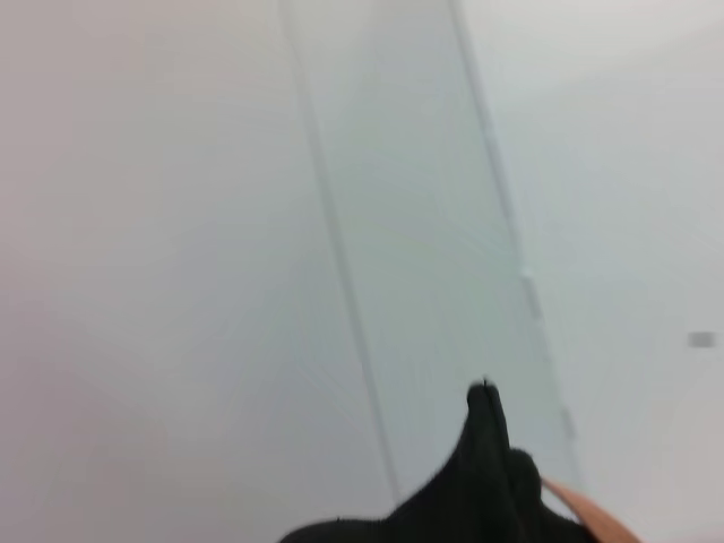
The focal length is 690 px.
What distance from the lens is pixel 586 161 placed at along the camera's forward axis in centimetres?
97.9

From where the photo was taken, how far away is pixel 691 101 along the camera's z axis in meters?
0.92

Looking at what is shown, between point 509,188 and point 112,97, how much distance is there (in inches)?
23.27

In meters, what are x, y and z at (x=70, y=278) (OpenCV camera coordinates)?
(-0.246, 0.003, 0.602)

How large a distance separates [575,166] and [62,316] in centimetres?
71.2

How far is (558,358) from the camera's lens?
0.99 metres

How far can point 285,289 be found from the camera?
2.436 ft

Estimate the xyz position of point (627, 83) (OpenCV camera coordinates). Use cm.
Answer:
(37.3, -26.3, 95.3)

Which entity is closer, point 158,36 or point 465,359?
point 158,36

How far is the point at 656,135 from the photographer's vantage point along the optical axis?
3.071ft

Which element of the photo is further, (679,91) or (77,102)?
(679,91)

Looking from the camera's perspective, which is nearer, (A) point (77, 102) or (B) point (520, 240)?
(A) point (77, 102)

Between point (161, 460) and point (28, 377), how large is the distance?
5.10 inches

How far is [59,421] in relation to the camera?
22.53 inches

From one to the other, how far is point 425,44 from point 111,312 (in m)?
0.61

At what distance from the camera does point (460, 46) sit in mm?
1041

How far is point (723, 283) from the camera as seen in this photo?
89.9 centimetres

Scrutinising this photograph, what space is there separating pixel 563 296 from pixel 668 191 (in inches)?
7.71

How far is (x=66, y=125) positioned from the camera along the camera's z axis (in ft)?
2.06

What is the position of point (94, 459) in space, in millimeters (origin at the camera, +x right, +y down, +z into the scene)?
(-215, 153, 574)

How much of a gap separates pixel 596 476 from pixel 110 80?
2.611 ft
